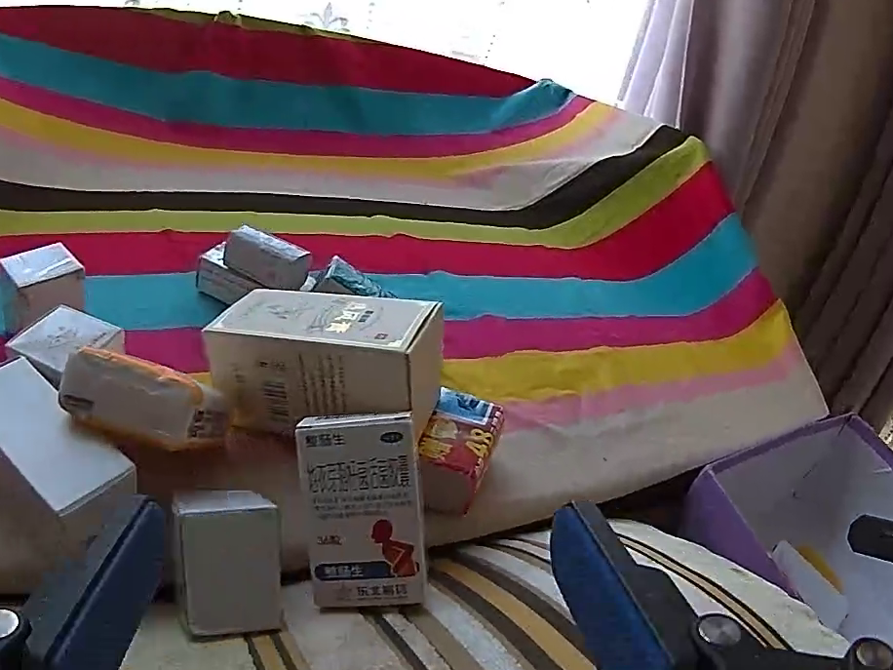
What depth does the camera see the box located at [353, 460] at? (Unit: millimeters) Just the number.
201
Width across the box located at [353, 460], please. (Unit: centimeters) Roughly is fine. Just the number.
4
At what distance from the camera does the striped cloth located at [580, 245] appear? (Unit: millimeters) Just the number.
612
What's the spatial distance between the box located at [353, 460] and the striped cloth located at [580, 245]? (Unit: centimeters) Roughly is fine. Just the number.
50
